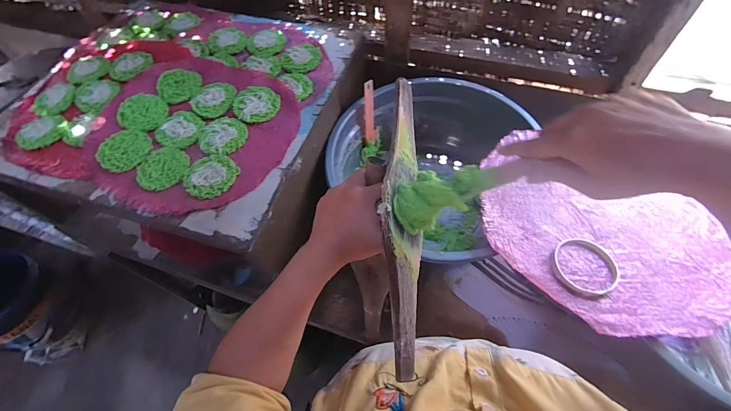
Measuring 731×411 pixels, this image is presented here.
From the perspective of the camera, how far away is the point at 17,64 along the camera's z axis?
36.83 inches

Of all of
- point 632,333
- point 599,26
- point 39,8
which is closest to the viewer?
point 632,333

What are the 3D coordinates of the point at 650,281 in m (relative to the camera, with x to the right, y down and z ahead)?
(0.413, 0.110, 0.488)

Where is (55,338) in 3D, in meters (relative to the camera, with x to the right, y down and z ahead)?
(-1.165, 0.500, 1.263)

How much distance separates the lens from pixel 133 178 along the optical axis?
542 millimetres

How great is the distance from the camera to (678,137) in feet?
0.733

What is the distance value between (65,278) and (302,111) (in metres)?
1.309

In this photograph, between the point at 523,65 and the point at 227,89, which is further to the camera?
the point at 523,65

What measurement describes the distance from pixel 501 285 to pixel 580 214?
20.5 cm

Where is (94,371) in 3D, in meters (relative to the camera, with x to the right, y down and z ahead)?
(-1.030, 0.633, 1.280)

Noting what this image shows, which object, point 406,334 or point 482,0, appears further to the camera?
point 482,0

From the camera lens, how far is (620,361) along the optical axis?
59.4 cm

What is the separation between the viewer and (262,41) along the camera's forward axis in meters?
0.701

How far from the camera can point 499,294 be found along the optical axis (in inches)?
26.00

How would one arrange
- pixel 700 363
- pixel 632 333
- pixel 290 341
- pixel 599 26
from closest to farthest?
pixel 290 341 < pixel 632 333 < pixel 700 363 < pixel 599 26

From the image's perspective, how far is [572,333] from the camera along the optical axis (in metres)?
0.622

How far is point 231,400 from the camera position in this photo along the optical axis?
0.958 feet

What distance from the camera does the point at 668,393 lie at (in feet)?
1.847

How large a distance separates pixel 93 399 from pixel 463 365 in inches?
61.30

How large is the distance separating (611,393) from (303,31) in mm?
919

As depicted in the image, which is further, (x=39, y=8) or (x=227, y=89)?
(x=39, y=8)

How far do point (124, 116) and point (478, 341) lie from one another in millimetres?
669

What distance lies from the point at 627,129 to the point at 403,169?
0.179 metres
